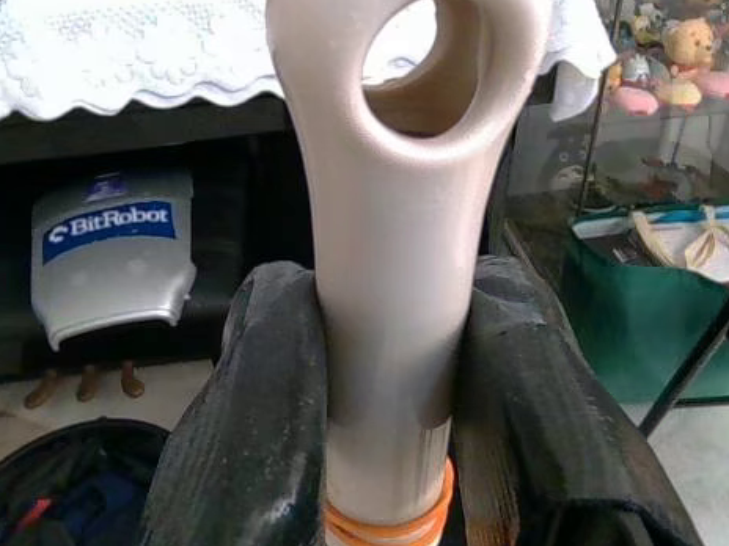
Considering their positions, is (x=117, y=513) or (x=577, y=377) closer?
(x=577, y=377)

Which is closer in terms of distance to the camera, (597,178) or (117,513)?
(117,513)

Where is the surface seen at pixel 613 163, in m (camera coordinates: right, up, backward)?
(0.426, 0.188, -1.119)

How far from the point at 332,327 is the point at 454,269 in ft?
0.058

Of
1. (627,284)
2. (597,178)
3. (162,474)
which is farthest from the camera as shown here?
(597,178)

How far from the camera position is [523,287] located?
86 millimetres

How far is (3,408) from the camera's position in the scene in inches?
44.07

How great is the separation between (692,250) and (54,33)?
91.0 cm

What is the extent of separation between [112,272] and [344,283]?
63.0 cm

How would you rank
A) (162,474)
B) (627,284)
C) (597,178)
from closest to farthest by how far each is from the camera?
1. (162,474)
2. (627,284)
3. (597,178)

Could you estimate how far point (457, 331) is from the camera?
0.274 ft

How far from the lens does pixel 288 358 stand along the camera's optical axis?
6.7 cm

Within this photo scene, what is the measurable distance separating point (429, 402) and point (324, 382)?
0.025 m

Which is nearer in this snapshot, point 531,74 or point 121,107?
point 531,74

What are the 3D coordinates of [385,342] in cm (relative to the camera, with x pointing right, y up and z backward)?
(0.3, -0.9, -8.1)

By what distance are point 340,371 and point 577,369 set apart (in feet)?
0.101

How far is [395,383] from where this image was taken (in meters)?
0.085

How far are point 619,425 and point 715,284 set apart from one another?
3.186ft

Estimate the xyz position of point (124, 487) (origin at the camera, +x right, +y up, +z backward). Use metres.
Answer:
(-0.268, -0.239, -0.705)

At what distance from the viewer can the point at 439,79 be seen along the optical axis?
70 mm

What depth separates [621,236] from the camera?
40.63 inches

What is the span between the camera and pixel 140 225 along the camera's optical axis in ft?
2.284

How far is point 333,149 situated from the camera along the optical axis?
6.6 cm
